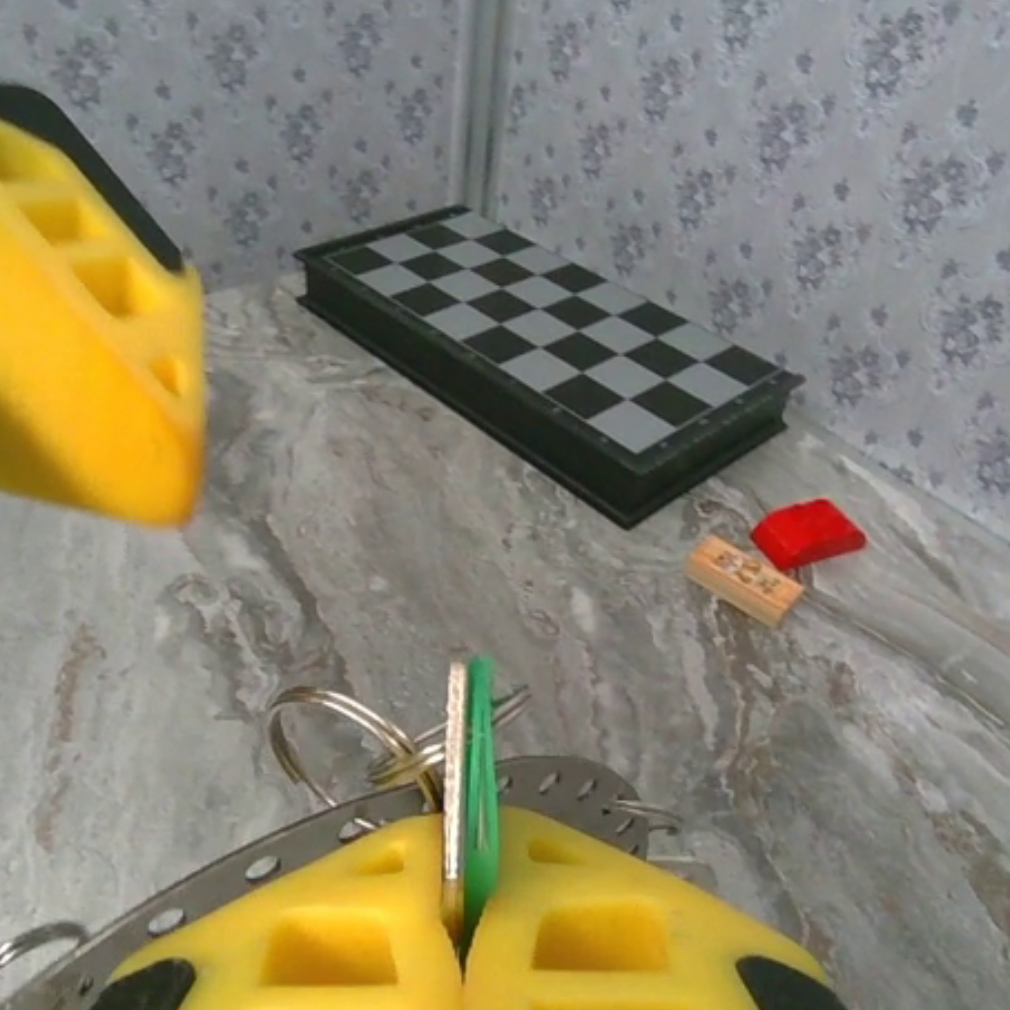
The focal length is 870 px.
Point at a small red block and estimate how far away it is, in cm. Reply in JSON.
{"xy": [799, 533], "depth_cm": 50.8}
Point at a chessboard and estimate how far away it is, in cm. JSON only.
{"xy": [596, 382], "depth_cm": 57.5}
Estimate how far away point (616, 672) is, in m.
0.447
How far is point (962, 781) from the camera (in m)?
0.410
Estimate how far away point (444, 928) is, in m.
0.069
